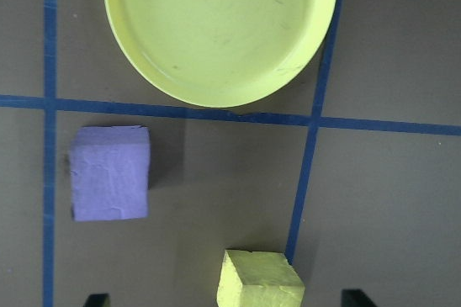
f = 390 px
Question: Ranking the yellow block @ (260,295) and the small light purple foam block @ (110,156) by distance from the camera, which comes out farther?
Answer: The farther one is the yellow block.

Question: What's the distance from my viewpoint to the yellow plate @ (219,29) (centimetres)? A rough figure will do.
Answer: I'd say 33 cm.

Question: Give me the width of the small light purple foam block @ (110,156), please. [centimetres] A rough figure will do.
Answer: 6 cm wide.

